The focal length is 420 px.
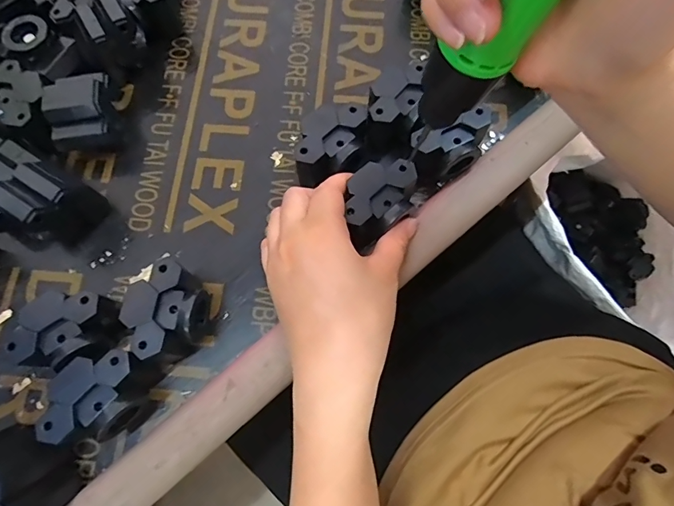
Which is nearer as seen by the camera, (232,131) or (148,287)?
(148,287)

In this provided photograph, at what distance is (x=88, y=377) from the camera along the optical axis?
0.226 metres

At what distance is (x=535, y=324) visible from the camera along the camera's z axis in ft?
1.358

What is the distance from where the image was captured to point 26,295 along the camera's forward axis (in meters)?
0.281

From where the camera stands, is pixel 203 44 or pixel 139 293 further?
pixel 203 44

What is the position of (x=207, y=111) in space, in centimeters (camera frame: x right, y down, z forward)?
(-10.1, -11.0, 32.7)

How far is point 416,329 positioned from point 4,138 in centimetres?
38.6

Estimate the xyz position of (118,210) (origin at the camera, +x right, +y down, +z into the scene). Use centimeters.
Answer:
(-15.8, -3.1, 30.2)

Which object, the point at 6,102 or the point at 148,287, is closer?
the point at 148,287

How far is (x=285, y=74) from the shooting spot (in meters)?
0.337

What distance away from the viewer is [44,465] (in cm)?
24.0

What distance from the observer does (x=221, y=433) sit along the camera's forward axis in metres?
0.245

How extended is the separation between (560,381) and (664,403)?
2.46 inches

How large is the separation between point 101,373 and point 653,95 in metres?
0.287

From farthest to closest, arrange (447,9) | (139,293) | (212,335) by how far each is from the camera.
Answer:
(212,335)
(139,293)
(447,9)

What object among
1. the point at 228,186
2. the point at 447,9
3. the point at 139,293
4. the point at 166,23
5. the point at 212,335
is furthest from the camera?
the point at 166,23

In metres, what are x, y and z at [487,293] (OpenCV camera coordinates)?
(0.154, 0.042, 0.427)

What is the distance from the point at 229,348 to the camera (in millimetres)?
271

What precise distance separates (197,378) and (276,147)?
17.2cm

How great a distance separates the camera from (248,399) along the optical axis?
0.251 meters

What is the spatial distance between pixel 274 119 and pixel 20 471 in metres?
0.275

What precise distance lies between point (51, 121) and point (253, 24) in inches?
6.86

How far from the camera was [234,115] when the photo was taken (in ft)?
1.069
